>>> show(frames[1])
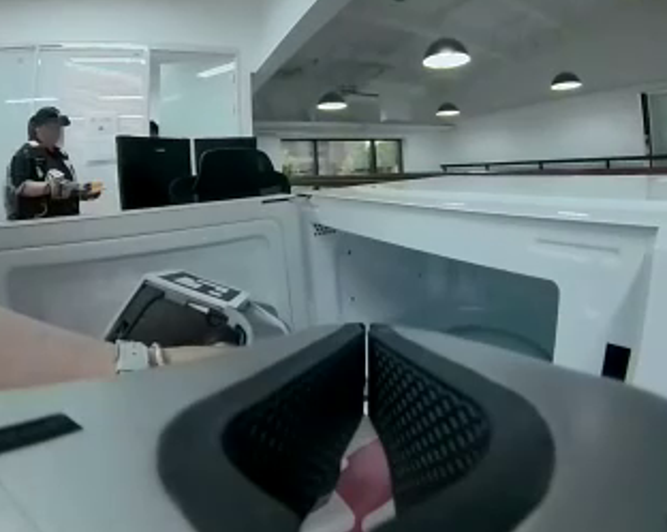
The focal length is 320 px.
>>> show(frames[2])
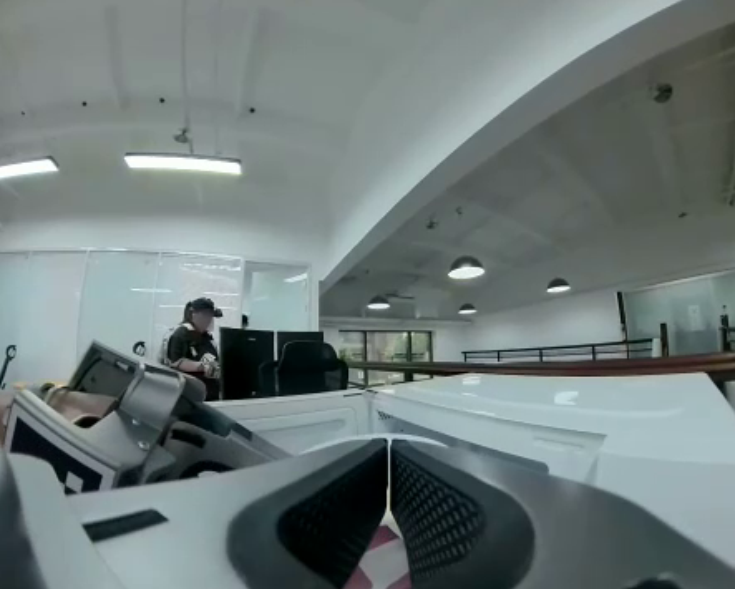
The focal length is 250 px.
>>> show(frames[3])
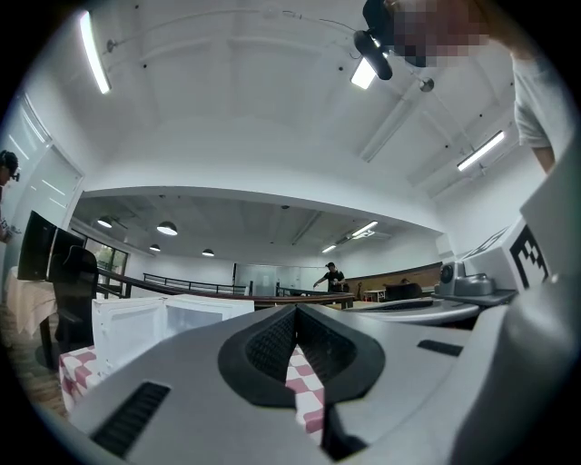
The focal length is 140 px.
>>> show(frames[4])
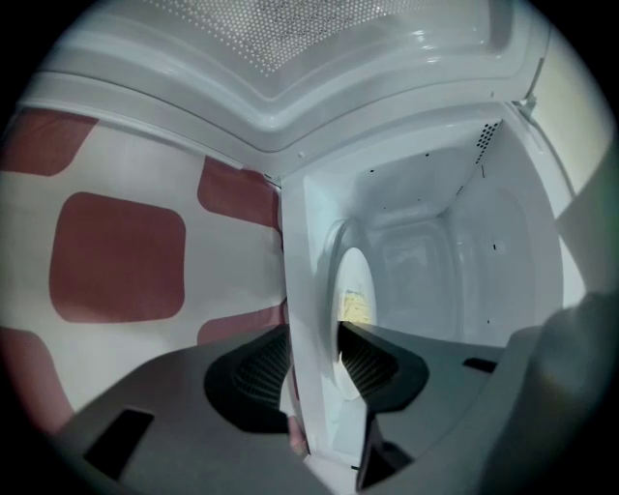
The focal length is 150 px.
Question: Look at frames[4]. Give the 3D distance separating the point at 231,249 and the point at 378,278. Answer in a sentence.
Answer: The point at 231,249 and the point at 378,278 sit about 0.31 m from each other.

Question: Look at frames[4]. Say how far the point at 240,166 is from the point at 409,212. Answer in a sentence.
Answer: The 3D distance between the point at 240,166 and the point at 409,212 comes to 0.29 m.

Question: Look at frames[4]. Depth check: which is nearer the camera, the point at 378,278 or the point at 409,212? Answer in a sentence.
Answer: Measured from the camera, the closer of the point at 378,278 and the point at 409,212 is the point at 409,212.

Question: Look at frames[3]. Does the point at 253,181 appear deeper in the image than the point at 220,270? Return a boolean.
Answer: False

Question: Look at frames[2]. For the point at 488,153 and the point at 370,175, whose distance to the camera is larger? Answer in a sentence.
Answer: Of the point at 488,153 and the point at 370,175, the one with the larger depth is the point at 370,175.

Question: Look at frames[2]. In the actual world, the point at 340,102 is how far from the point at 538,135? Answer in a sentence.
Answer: The segment joining the point at 340,102 and the point at 538,135 has a length of 2.17 m.

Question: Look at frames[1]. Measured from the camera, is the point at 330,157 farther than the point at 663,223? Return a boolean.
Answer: True

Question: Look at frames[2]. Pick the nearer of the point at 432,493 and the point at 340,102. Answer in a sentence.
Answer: Comparing the point at 432,493 and the point at 340,102, the smaller distance from the camera belongs to the point at 432,493.

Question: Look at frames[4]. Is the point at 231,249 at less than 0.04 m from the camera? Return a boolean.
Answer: False

